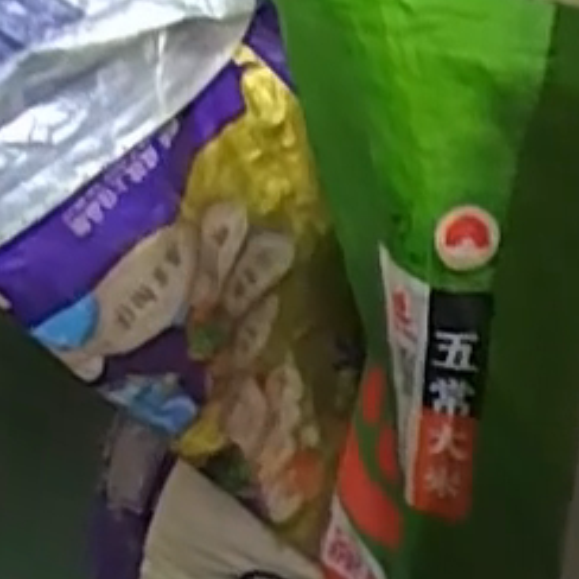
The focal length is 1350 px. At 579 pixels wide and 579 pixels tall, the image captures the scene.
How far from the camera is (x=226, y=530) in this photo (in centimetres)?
95.1

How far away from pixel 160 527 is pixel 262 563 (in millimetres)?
90

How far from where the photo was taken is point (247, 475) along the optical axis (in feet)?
2.750

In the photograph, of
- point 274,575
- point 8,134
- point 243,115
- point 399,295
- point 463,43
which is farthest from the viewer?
point 274,575

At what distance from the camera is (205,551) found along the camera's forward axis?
98.7 centimetres

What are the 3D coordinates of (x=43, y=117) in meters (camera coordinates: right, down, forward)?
(-0.130, -0.091, 0.732)

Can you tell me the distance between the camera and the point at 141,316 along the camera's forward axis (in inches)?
30.37

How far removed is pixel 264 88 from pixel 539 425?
0.280m

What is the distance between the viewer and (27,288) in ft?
2.421

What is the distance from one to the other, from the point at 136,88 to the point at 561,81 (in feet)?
0.907

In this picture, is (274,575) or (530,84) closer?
(530,84)

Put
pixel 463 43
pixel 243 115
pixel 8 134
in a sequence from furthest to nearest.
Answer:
1. pixel 243 115
2. pixel 8 134
3. pixel 463 43

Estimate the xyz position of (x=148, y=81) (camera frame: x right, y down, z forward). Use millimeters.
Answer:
(-78, -115, 761)

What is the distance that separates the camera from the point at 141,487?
3.271 feet

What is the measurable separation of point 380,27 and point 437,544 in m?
0.350

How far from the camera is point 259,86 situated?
822 millimetres

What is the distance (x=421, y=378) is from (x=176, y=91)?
0.251 metres

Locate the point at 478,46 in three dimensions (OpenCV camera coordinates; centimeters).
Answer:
(7.7, -9.9, 55.5)

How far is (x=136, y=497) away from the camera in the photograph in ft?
3.292

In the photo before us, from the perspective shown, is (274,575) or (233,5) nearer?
(233,5)

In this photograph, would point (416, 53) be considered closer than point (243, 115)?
Yes

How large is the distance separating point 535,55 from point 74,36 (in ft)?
0.918

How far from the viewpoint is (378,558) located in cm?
82.3
